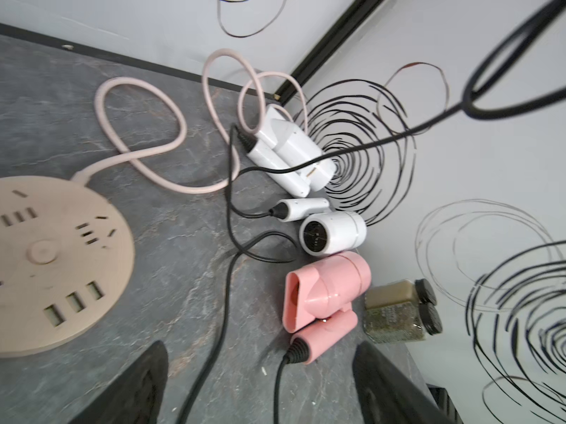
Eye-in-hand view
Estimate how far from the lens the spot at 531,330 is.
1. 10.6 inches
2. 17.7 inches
2
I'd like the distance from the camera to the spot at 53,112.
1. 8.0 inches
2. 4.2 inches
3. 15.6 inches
1
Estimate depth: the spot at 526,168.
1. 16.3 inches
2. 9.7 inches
1
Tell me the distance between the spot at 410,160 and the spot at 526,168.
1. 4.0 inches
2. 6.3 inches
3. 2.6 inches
2
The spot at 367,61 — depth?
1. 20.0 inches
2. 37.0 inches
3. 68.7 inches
1
